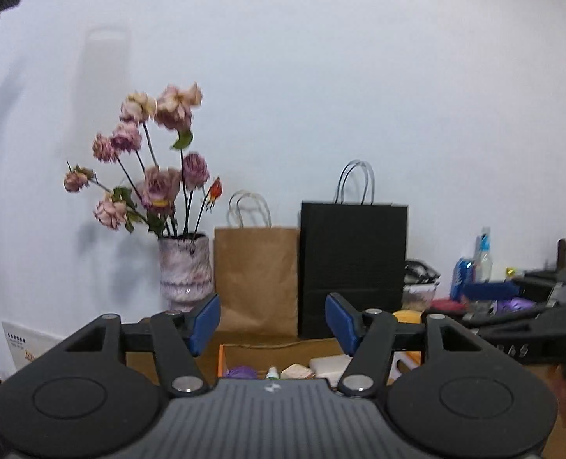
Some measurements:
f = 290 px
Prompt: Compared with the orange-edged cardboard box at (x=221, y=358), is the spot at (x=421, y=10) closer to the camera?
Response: No.

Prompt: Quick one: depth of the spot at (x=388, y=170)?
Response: 74.5 cm.

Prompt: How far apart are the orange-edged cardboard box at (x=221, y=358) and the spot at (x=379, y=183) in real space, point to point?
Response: 58.2 cm.

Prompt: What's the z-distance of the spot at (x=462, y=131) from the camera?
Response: 74.1 cm.

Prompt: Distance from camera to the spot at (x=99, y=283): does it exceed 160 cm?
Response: No.

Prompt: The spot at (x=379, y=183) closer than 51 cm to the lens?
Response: No.

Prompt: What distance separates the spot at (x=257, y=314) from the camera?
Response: 68.7 cm.

